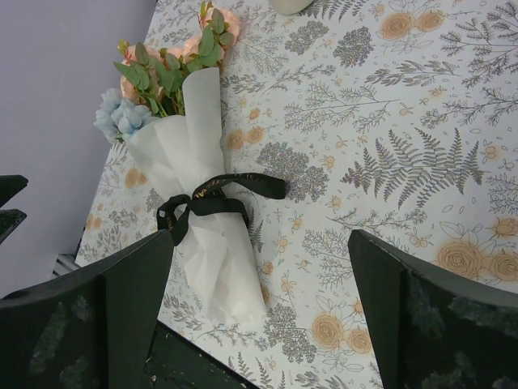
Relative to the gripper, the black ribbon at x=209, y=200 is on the left.
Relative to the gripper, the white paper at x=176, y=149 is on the left.
